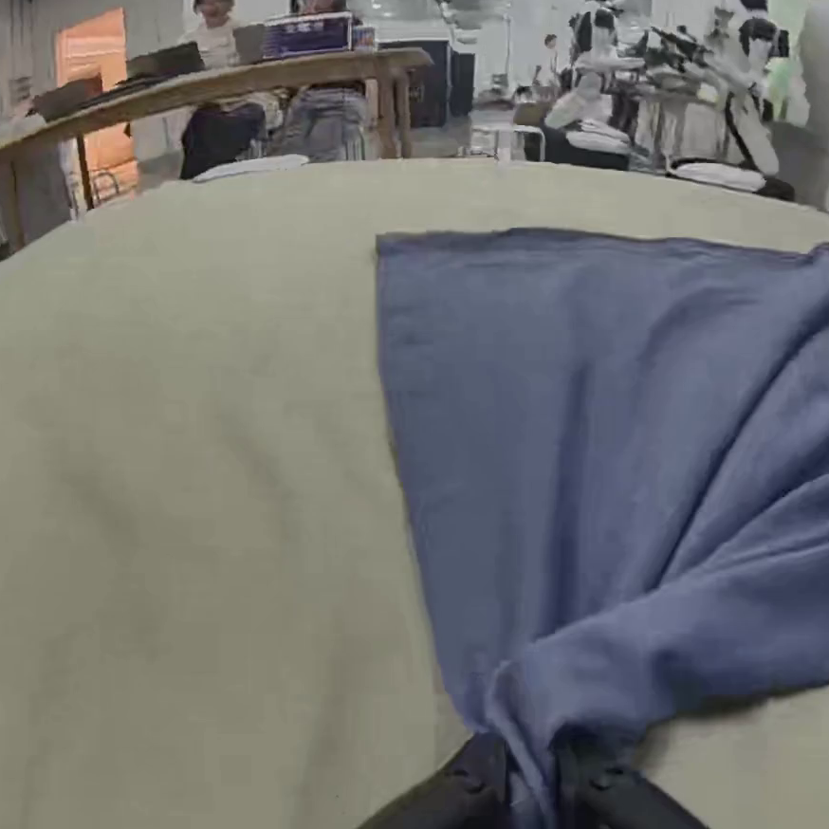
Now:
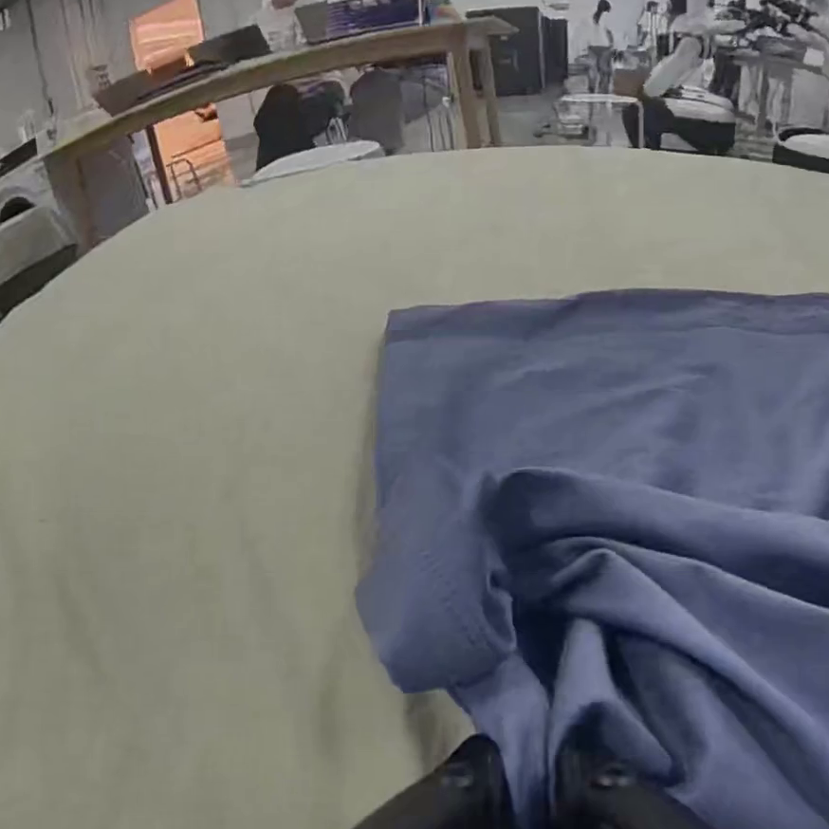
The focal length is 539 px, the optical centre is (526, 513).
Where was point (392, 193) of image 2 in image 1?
[339, 184]
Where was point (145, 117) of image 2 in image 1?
[82, 124]
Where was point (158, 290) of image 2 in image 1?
[148, 242]
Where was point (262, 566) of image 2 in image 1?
[309, 345]
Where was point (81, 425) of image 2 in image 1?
[110, 310]
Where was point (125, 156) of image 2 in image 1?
[54, 164]
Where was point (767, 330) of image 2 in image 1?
[638, 251]
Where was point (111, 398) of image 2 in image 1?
[136, 295]
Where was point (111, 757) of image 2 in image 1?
[195, 440]
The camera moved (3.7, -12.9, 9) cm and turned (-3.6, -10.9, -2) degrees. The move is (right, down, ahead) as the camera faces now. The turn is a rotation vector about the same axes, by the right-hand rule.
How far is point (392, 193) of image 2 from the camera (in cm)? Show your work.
Same point in image 1: (339, 184)
Lens distortion: too large to triangulate
Estimated depth ≈ 53.8 cm
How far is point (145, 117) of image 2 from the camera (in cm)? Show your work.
Same point in image 1: (82, 124)
Lens distortion: too large to triangulate
Estimated depth ≈ 113.0 cm
